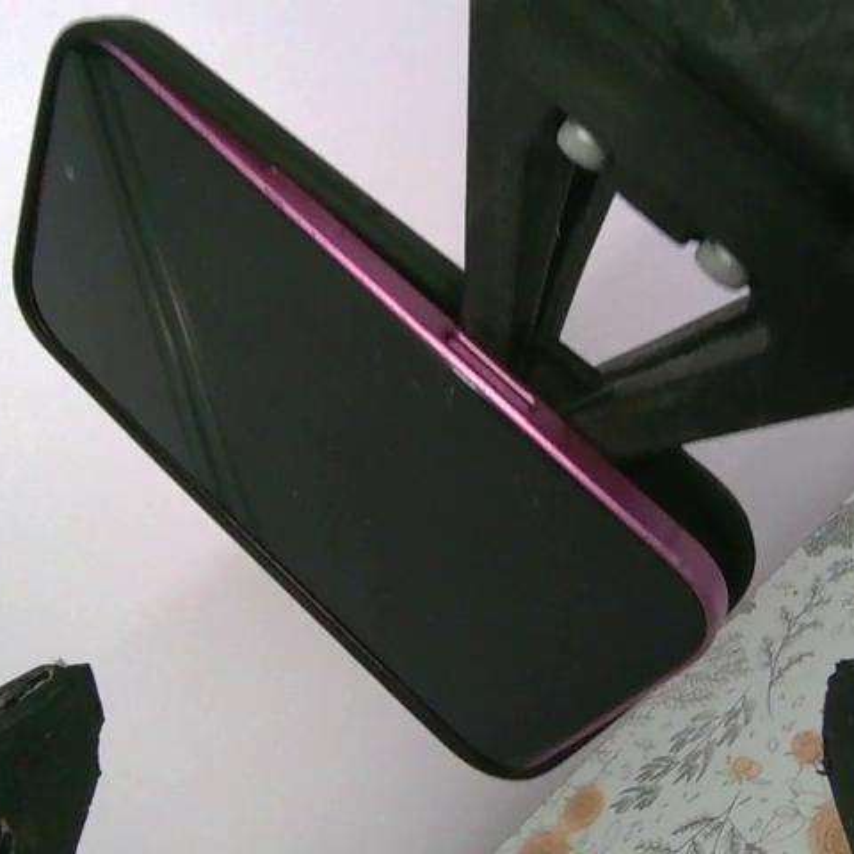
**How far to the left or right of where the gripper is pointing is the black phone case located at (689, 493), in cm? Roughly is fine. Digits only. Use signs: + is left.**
-3

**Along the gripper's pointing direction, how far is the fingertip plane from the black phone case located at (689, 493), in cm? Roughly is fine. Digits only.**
3

